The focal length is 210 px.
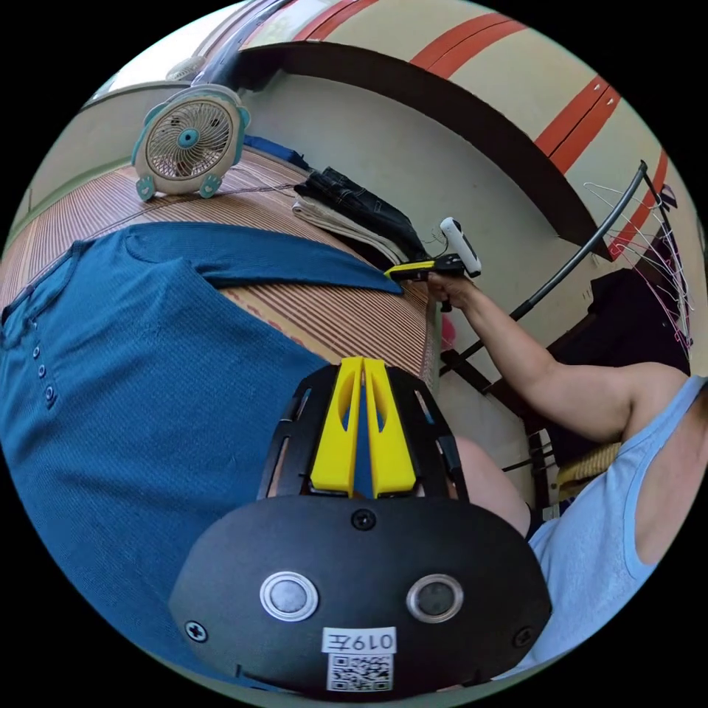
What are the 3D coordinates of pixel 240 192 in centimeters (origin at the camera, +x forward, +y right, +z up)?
(44.2, -35.9, 50.4)

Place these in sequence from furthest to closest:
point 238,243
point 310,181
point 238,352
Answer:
point 310,181 → point 238,243 → point 238,352

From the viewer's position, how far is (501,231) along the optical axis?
959 millimetres

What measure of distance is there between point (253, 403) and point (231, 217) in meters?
0.43

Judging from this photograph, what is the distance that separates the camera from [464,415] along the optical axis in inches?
62.49

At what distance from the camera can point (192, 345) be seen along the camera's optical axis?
0.582 feet

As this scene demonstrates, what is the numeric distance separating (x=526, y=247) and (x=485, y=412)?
1.52 meters

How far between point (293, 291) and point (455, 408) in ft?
5.30

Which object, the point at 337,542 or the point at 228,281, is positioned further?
the point at 228,281

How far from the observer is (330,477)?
0.206 ft

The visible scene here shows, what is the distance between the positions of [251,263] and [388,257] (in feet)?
1.23

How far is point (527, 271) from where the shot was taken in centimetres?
105.8

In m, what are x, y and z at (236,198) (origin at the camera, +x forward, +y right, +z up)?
(0.413, -0.343, 0.453)

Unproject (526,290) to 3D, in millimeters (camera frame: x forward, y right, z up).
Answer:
(1141, 1200, 489)

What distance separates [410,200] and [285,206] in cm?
84.7

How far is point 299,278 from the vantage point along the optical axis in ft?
1.02

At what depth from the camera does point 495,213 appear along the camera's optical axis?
89.6 cm

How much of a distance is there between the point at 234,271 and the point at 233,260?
0.03 metres

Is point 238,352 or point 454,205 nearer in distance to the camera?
point 238,352

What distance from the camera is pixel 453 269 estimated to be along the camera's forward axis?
0.40 meters

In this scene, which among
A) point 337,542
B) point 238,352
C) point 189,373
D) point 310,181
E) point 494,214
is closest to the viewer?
point 337,542

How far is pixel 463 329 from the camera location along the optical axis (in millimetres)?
1396

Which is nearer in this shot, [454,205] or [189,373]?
[189,373]
